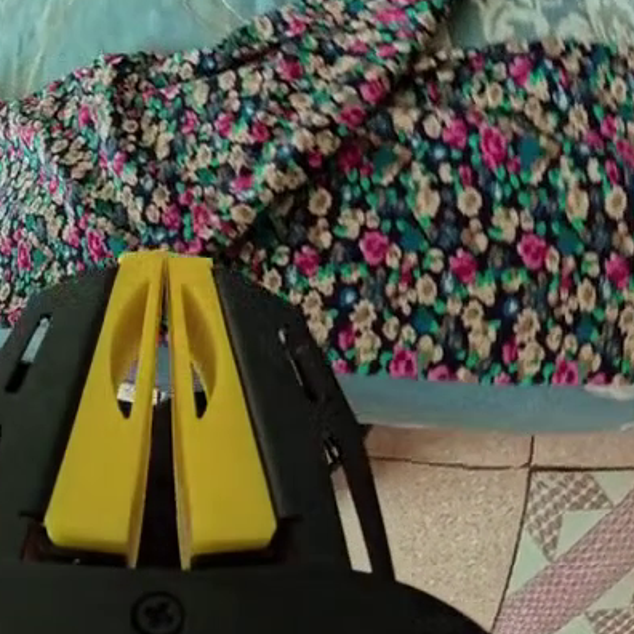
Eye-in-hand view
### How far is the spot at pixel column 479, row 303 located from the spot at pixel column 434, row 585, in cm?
about 64.3 cm

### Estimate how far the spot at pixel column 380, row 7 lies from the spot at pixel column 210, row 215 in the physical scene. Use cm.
about 15.7 cm

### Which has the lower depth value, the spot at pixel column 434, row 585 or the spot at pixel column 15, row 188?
the spot at pixel column 15, row 188

